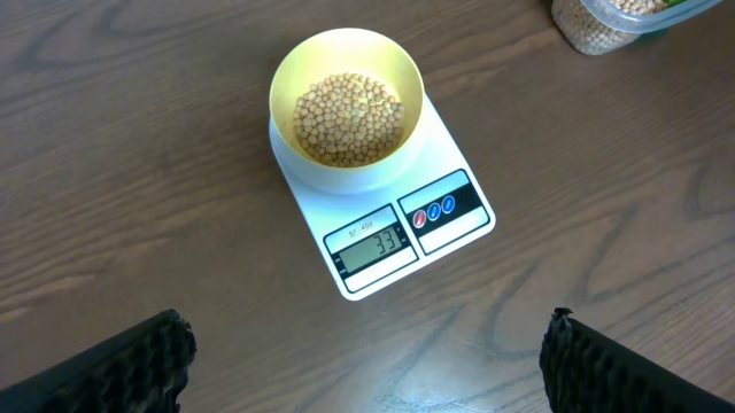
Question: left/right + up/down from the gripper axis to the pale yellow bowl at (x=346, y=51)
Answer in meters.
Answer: left by 0.020 meters, then up by 0.052 meters

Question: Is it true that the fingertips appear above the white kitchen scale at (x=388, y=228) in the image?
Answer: no

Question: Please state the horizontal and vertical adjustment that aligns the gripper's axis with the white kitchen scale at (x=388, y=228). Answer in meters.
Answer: right by 0.016 meters, then down by 0.088 meters

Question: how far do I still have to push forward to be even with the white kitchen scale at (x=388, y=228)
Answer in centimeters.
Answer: 21.3 centimeters

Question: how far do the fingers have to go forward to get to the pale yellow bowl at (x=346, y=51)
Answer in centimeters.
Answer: 26.7 centimeters

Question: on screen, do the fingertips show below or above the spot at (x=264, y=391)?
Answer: above

